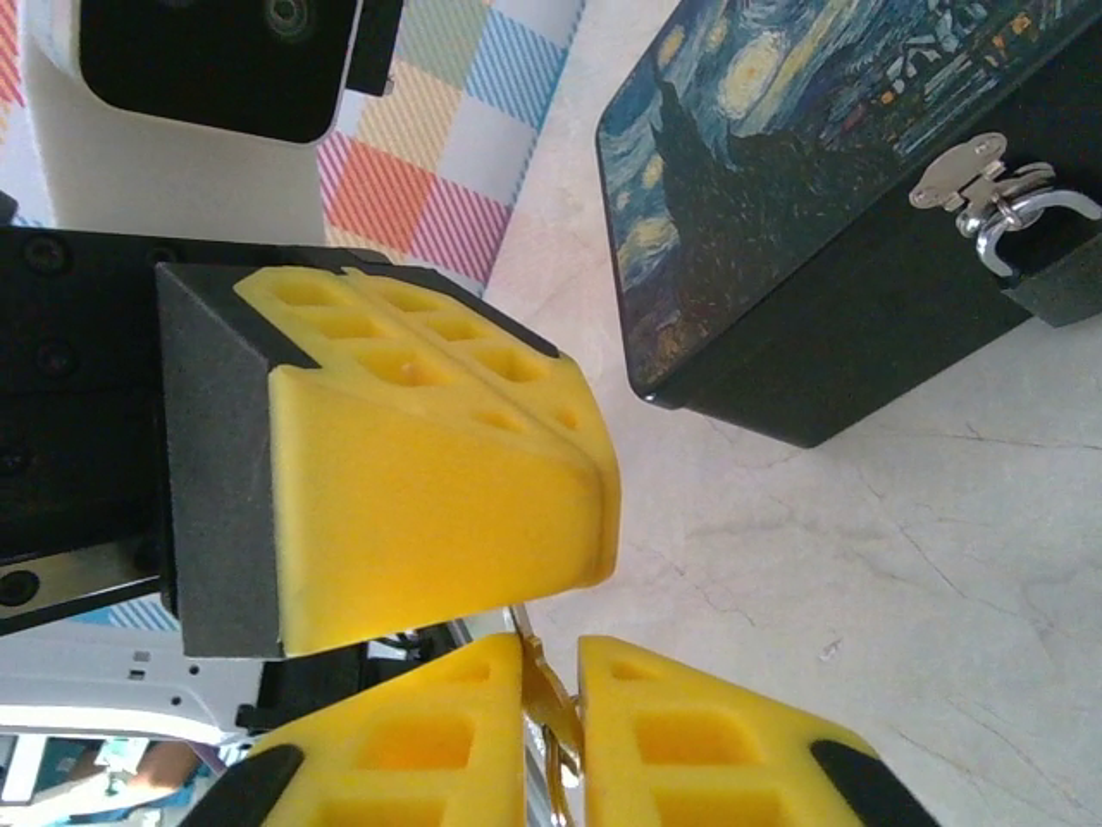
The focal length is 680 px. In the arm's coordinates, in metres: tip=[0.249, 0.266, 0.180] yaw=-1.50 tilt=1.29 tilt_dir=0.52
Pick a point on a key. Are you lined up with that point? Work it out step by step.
Key: at (538, 686)
Spot straight below the gripper: (553, 671)
Offset right in the picture ≈ 0.003 m
Offset up in the picture ≈ -0.003 m
Picture right, in the arm's axes = (cos(yaw), sin(yaw)) = (cos(-1.50), sin(-1.50)) = (0.071, -0.997)
Picture up, in the arm's axes = (-sin(yaw), cos(yaw)) = (0.997, 0.071)
Move = offset right × picture right + offset up × picture up = 0.003 × (0.071, -0.997) + (-0.003) × (0.997, 0.071) = (-0.003, -0.003) m
Goal = tip + move = (0.249, 0.266) + (-0.003, -0.003) = (0.246, 0.263) m
Distance to move = √((-0.003)² + (-0.003)²) = 0.004 m
Lined up (within 0.02 m)? 0.004 < 0.02, so yes
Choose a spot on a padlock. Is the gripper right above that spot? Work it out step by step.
Padlock: at (1013, 211)
Spot straight below the gripper: (553, 671)
Offset right in the picture ≈ 0.048 m
Offset up in the picture ≈ 0.114 m
Picture right, in the arm's axes = (cos(yaw), sin(yaw)) = (cos(-1.50), sin(-1.50)) = (0.071, -0.997)
Picture up, in the arm's axes = (-sin(yaw), cos(yaw)) = (0.997, 0.071)
Move = offset right × picture right + offset up × picture up = 0.048 × (0.071, -0.997) + 0.114 × (0.997, 0.071) = (0.117, -0.040) m
Goal = tip + move = (0.249, 0.266) + (0.117, -0.040) = (0.366, 0.226) m
Distance to move = √(0.117² + (-0.040)²) = 0.124 m
Lined up (within 0.02 m)? 0.124 ≥ 0.02, so no
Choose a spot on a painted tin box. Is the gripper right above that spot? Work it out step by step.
Painted tin box: at (811, 157)
Spot straight below the gripper: (553, 671)
Offset right in the picture ≈ 0.020 m
Offset up in the picture ≈ 0.149 m
Picture right, in the arm's axes = (cos(yaw), sin(yaw)) = (cos(-1.50), sin(-1.50)) = (0.071, -0.997)
Picture up, in the arm's axes = (-sin(yaw), cos(yaw)) = (0.997, 0.071)
Move = offset right × picture right + offset up × picture up = 0.020 × (0.071, -0.997) + 0.149 × (0.997, 0.071) = (0.150, -0.009) m
Goal = tip + move = (0.249, 0.266) + (0.150, -0.009) = (0.399, 0.257) m
Distance to move = √(0.150² + (-0.009)²) = 0.150 m
Lined up (within 0.02 m)? 0.150 ≥ 0.02, so no
